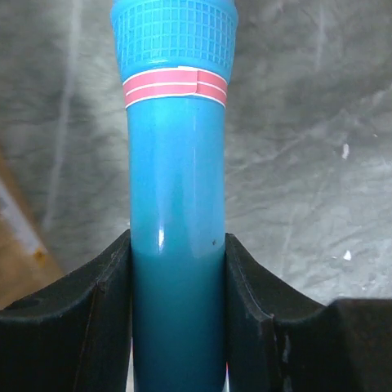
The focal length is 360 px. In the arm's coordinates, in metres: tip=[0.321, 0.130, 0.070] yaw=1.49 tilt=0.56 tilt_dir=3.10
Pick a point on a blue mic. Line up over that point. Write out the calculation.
Blue mic: at (175, 163)
Spot straight below the gripper: (181, 238)
Gap right in the picture ≈ 0.001 m
Gap up in the picture ≈ 0.038 m
Picture right, in the arm's axes = (cos(yaw), sin(yaw)) = (cos(1.49), sin(1.49)) = (0.081, 0.997)
Picture up, in the arm's axes = (-sin(yaw), cos(yaw)) = (-0.997, 0.081)
Move = gap right × picture right + gap up × picture up = 0.001 × (0.081, 0.997) + 0.038 × (-0.997, 0.081) = (-0.038, 0.004) m
New position = tip + move = (0.321, 0.130) + (-0.038, 0.004) = (0.283, 0.134) m
Length of the move = √((-0.038)² + 0.004²) = 0.038 m
Lined up before the move (within 0.02 m)? 0.038 ≥ 0.02, so no
